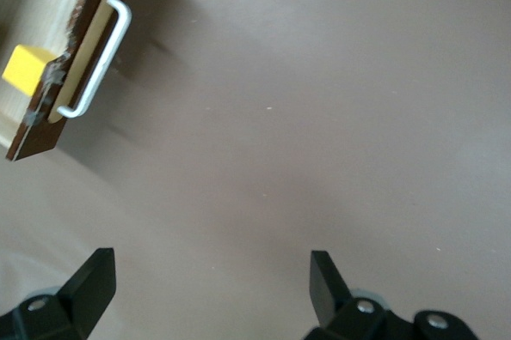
- The handle @ (107, 56): left or right of the hand?
= left
- The handle @ (107, 56): how far in front of the fingers, along the direction the hand points? In cm, please.
= 27.9
- In the gripper's own coordinates, how far up or down is the handle @ (107, 56) from its approach axis? In cm, please. Count down as positive.
= -13.3
